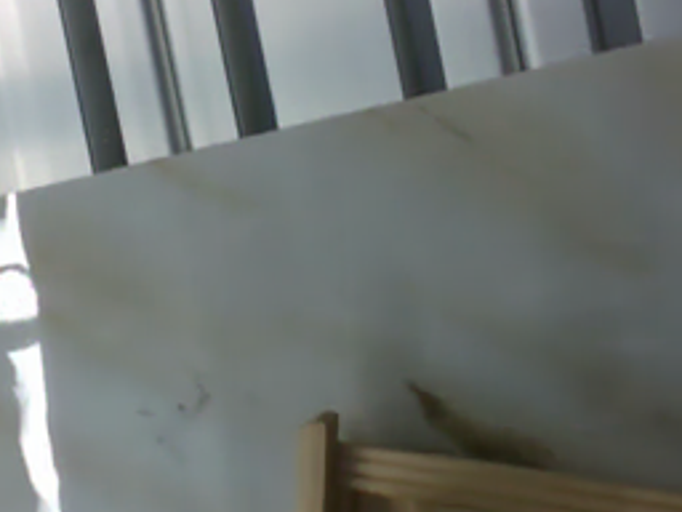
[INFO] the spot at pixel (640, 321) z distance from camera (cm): 25.5
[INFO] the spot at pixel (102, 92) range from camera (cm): 28.8
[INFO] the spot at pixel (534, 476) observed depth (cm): 25.2
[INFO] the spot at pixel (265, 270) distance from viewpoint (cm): 27.9
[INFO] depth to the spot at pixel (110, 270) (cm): 29.1
